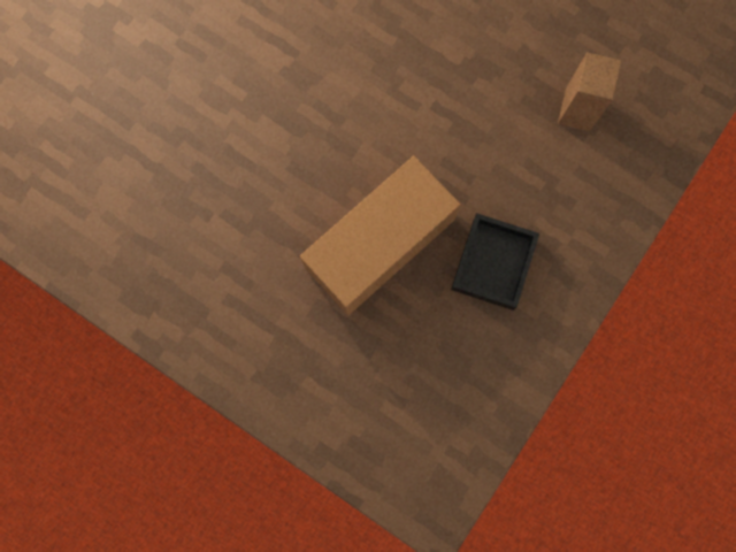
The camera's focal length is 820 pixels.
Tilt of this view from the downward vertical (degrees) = 10
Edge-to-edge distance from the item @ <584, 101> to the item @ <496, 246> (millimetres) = 143
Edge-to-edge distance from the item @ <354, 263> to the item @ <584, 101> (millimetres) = 173
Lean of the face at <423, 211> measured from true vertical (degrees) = 90
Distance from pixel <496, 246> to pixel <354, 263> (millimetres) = 179
